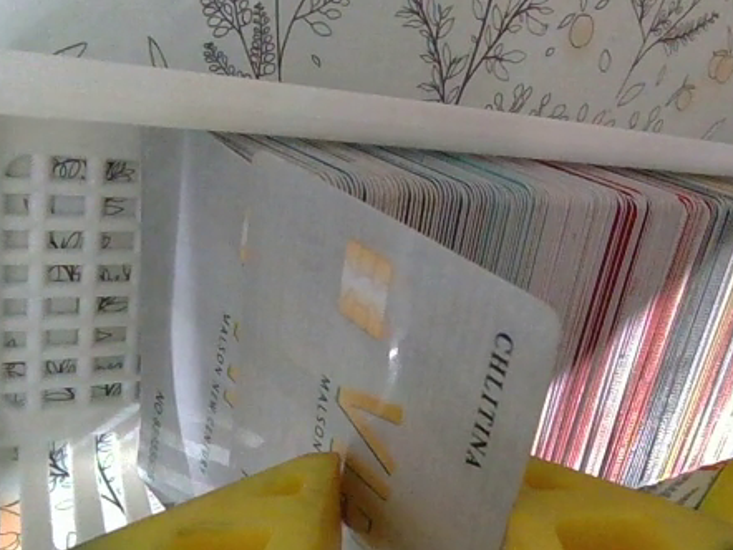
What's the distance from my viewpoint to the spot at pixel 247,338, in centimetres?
About 10.8 cm.
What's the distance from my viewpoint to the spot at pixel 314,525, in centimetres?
About 7.1 cm.
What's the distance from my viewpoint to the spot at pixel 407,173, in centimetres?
About 10.1 cm.
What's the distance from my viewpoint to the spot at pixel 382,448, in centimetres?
About 8.5 cm.
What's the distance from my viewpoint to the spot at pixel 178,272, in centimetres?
About 12.5 cm.
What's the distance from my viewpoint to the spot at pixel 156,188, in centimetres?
About 12.7 cm.
